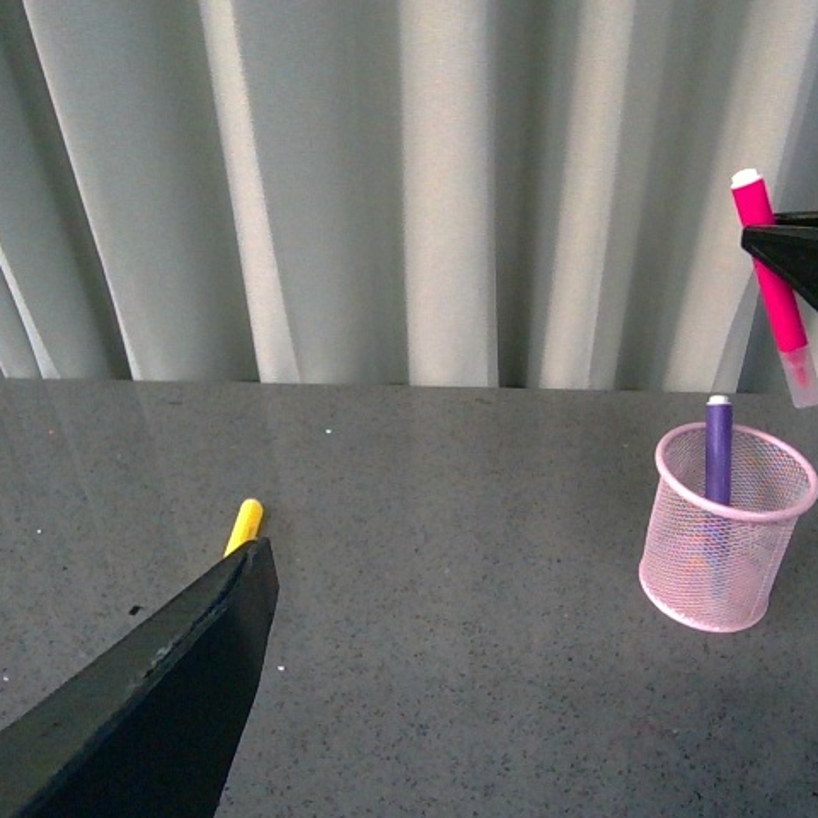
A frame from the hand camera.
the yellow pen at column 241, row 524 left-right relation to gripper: left
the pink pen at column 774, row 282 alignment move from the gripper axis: right 13.2cm, then down 3.5cm
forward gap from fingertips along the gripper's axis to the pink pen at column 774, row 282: 23.2cm
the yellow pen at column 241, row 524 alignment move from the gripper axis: left 17.0cm, then down 22.3cm
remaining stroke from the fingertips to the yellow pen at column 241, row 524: 28.7cm
